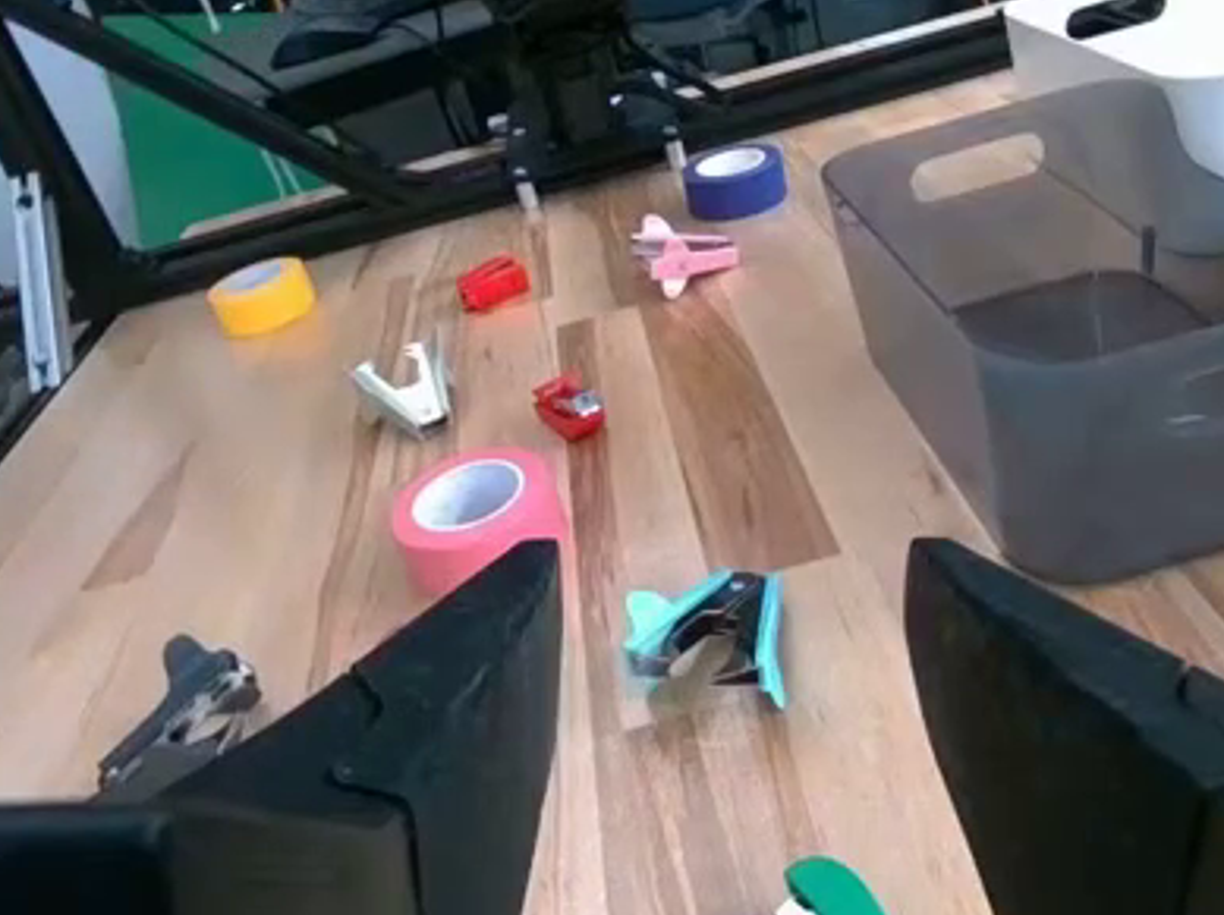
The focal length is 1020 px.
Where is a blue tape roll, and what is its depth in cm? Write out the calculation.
Pixel: (734, 180)
Endpoints: (688, 189), (784, 175)
Apparent size = sqrt((784 - 688)^2 + (189 - 175)^2) = 97 px
True size: about 5.8 cm
Distance from the camera = focal length * true size / apparent size = 1020 * 5.8 / 97 = 61.0 cm
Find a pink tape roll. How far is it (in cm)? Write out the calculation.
Pixel: (482, 507)
Endpoints: (401, 544), (556, 482)
Apparent size = sqrt((556 - 401)^2 + (544 - 482)^2) = 167 px
True size: about 5.9 cm
Distance from the camera = focal length * true size / apparent size = 1020 * 5.9 / 167 = 36.0 cm
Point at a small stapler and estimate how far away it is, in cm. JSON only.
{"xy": [728, 608], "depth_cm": 30.6}
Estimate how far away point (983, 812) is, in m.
0.087
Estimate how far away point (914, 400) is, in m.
0.375
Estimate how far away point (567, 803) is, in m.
0.277
